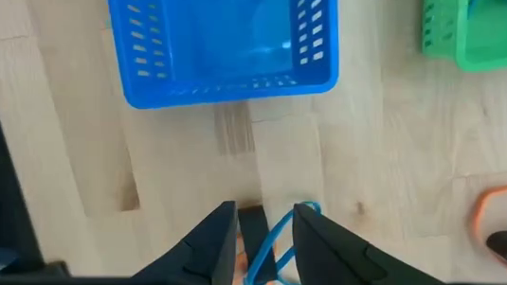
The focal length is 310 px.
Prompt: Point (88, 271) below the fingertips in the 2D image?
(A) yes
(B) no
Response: (A)

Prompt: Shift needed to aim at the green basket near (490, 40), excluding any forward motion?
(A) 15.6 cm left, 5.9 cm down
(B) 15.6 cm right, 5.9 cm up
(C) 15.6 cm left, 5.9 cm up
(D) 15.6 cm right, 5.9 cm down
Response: (B)

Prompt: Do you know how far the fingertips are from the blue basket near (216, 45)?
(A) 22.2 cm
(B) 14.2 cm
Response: (B)

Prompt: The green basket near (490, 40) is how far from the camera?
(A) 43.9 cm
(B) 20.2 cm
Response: (B)

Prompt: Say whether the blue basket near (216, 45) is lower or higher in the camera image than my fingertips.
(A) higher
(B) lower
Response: (A)

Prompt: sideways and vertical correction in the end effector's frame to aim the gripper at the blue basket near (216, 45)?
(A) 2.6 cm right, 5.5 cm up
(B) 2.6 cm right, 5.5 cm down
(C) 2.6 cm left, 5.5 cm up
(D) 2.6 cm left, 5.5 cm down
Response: (C)

